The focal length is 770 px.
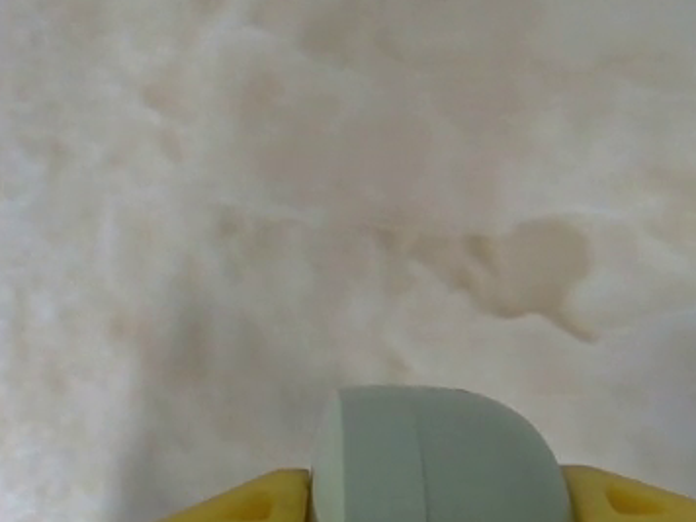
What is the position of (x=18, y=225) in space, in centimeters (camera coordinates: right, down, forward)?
(-21.3, -2.4, 52.1)

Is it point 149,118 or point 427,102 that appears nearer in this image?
point 427,102

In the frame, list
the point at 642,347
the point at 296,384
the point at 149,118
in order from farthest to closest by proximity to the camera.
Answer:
the point at 149,118, the point at 296,384, the point at 642,347

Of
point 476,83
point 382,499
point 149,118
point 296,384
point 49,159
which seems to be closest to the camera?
point 382,499

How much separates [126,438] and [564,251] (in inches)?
10.76

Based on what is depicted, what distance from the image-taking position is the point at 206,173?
31.7 cm

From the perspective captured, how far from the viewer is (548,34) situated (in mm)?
181

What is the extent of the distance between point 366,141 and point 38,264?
321mm

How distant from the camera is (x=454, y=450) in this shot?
0.263 feet

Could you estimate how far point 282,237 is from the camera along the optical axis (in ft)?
0.902

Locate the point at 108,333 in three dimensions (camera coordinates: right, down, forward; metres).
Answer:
(-0.119, 0.036, 0.400)

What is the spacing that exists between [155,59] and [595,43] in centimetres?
23.8

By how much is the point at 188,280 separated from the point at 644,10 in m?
0.224

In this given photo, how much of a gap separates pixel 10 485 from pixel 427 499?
528 millimetres

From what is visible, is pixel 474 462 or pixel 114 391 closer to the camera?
pixel 474 462

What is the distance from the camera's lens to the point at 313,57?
10.16 inches

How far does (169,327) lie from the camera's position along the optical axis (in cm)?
34.6

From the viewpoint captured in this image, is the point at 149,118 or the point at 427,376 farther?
the point at 149,118

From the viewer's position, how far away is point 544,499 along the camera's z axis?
0.259 ft

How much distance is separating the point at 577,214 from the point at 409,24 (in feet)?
0.266

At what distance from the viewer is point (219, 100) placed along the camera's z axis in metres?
0.308

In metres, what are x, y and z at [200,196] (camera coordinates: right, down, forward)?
(-0.060, -0.027, 0.322)

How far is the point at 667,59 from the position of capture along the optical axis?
15.6 cm
